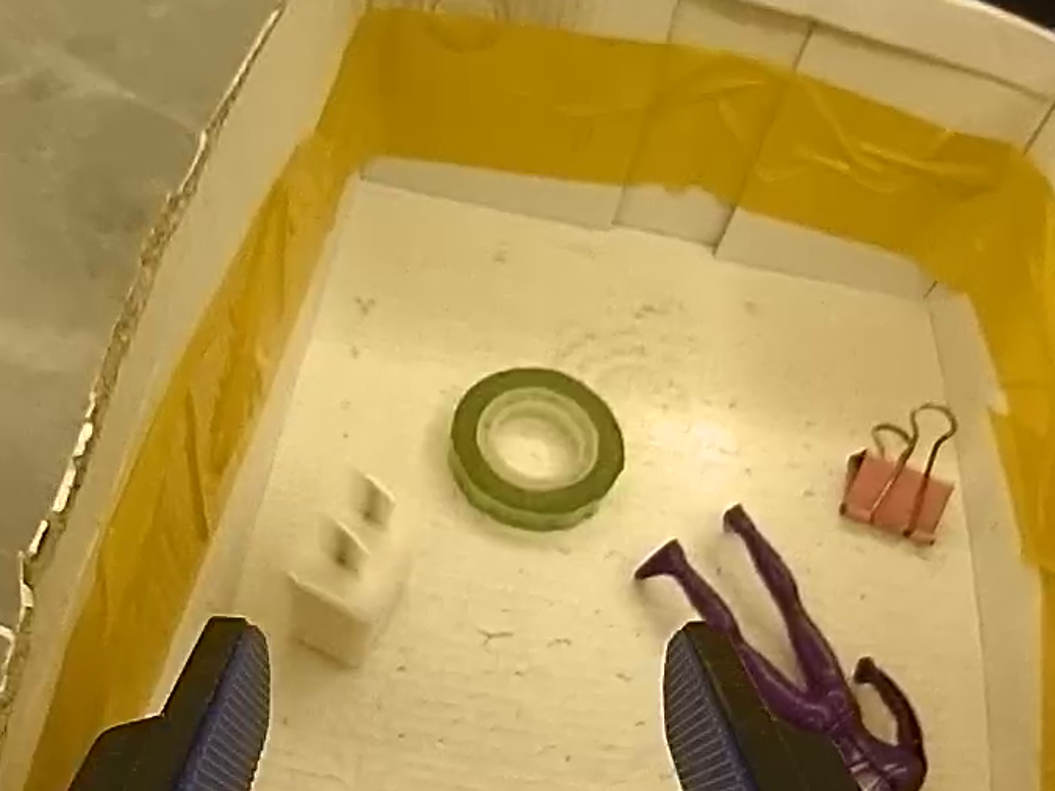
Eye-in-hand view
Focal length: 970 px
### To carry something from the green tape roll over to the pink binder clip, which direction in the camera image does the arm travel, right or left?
Right.

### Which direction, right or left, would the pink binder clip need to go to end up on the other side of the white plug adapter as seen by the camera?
Left.

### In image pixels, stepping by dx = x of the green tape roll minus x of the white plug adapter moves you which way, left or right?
Right.

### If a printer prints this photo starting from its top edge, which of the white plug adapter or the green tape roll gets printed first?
The green tape roll.

